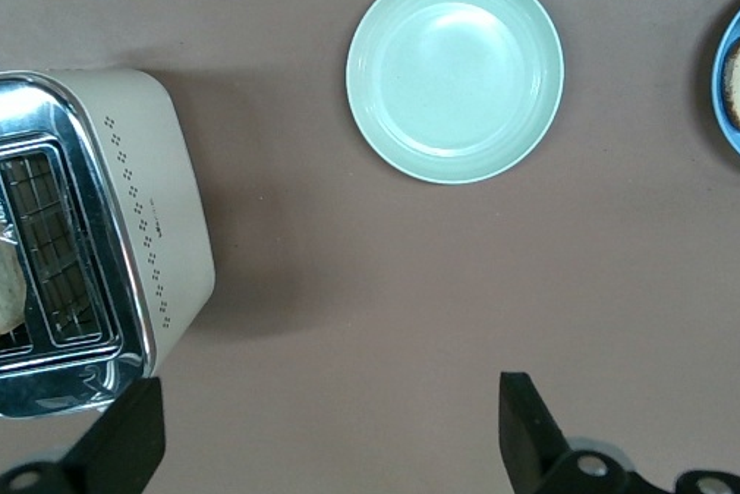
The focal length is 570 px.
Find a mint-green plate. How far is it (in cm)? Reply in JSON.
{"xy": [456, 69], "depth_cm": 53.5}
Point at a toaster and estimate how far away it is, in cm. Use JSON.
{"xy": [78, 159], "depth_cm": 37.7}
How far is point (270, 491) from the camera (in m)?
0.632
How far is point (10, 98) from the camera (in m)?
0.368
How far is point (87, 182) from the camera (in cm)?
38.0
